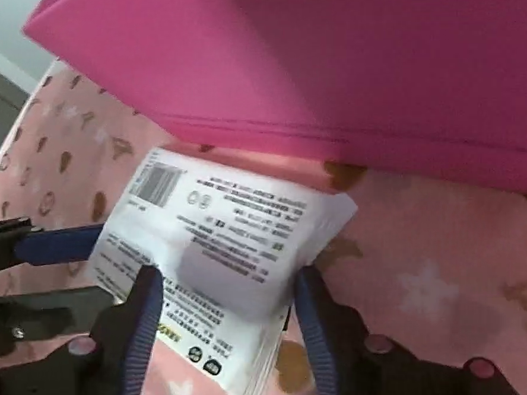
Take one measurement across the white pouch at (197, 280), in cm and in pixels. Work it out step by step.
Physical size ≈ 7.7 cm
Opposite edges: (166, 346), (251, 172)
Apparent size = √((251 - 166)² + (346 - 172)²) = 194 px
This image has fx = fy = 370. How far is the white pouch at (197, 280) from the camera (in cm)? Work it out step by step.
Depth = focal length × physical size / apparent size = 370 × 7.7 / 194 = 14.7 cm
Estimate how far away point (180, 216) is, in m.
0.15
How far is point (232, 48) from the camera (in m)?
0.09
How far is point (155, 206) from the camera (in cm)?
16.7
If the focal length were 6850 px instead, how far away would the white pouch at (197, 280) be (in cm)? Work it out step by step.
Depth = focal length × physical size / apparent size = 6850 × 7.7 / 194 = 271.9 cm
